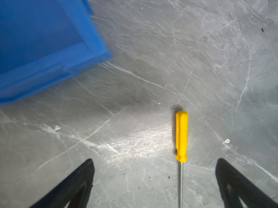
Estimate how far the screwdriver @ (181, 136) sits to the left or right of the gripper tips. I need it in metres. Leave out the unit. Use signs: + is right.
+0.036
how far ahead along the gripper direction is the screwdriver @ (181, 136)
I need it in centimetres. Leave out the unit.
6.8
